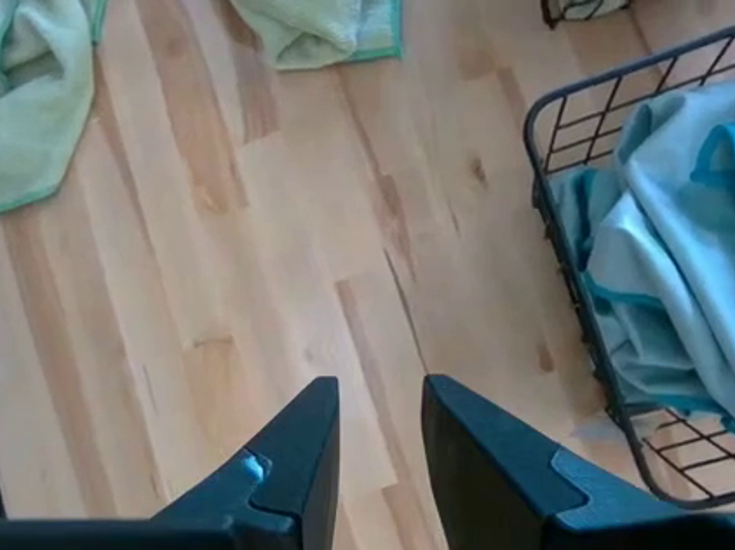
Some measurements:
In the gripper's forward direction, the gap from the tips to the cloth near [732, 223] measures 19 cm.
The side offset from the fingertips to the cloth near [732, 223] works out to 19 cm to the right.
